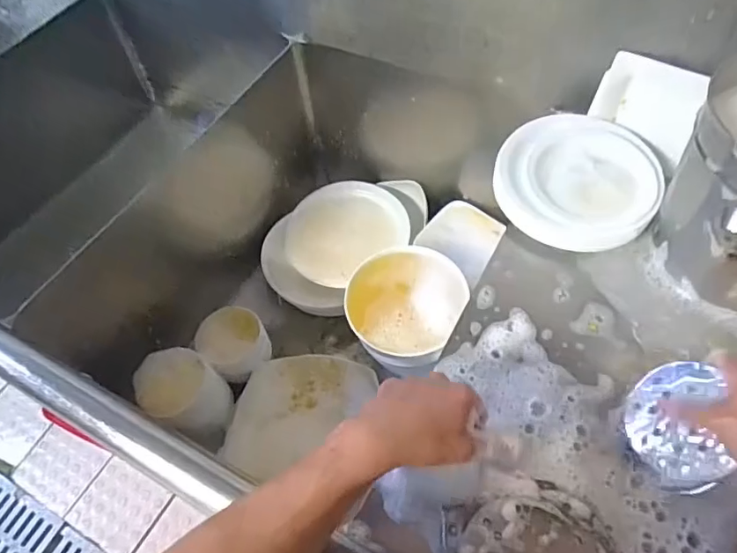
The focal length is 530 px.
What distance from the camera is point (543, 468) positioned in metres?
0.487

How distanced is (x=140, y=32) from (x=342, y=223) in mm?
571

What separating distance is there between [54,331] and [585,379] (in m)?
0.622

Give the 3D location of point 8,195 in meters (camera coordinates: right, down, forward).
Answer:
(-0.708, -0.158, 1.038)

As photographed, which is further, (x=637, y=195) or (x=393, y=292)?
(x=393, y=292)

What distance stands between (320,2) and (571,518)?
0.750 metres

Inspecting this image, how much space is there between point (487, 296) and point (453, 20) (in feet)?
1.266

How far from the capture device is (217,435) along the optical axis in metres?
0.779

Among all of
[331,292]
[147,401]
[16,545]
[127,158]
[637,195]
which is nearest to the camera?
[637,195]

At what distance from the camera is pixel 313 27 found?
0.841 metres

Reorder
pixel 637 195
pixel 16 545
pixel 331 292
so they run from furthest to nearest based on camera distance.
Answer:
1. pixel 16 545
2. pixel 331 292
3. pixel 637 195

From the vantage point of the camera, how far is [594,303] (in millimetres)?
580

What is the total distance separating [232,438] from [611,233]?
58.6 cm

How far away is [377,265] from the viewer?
816 mm

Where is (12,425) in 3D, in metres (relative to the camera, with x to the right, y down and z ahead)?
(-0.894, 0.375, 1.327)

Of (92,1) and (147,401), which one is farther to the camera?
(92,1)

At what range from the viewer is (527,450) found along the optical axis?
0.495m

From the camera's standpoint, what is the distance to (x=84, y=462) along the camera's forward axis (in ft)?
4.174

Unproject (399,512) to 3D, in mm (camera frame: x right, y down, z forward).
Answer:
(28, 214, 477)

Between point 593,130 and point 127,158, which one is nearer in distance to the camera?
point 593,130

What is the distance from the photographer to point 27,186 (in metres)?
1.068

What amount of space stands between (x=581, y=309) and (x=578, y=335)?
32mm

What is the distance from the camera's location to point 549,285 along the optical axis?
0.595m
